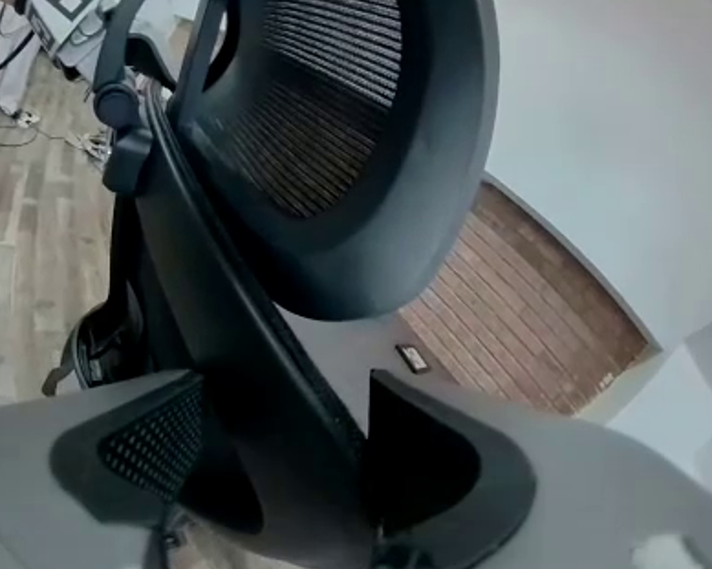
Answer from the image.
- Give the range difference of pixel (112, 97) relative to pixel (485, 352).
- Approximately -97.2cm
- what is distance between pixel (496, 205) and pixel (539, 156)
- Approximately 25.8cm
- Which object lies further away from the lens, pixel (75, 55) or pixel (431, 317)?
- Pixel (431, 317)
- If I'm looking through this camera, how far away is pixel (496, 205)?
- Approximately 109.6cm
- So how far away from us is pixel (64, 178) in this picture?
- Approximately 98.5cm
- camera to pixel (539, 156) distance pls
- Approximately 96.3cm
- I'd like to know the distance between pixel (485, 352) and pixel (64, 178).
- Approximately 240.8cm
